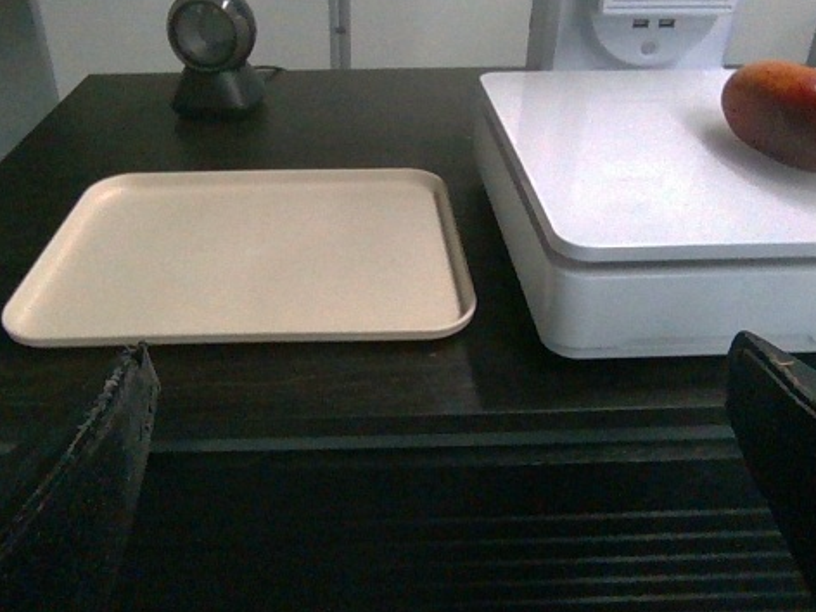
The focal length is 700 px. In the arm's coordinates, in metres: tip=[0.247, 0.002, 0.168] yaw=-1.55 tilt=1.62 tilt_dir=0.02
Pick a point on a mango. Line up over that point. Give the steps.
Mango: at (806, 118)
Spot straight below the gripper: below the picture
Gap right in the picture ≈ 0.243 m
Gap up in the picture ≈ 0.306 m
Picture right, in the arm's axes = (cos(yaw), sin(yaw)) = (cos(-1.55), sin(-1.55)) = (0.021, -1.000)
Picture up, in the arm's axes = (-sin(yaw), cos(yaw)) = (1.000, 0.021)
Move = gap right × picture right + gap up × picture up = 0.243 × (0.021, -1.000) + 0.306 × (1.000, 0.021) = (0.311, -0.237) m
New position = tip + move = (0.247, 0.002) + (0.311, -0.237) = (0.558, -0.235) m
Length of the move = √(0.311² + (-0.237)²) = 0.391 m
Lined up already (within 0.02 m)? 0.391 ≥ 0.02, so no
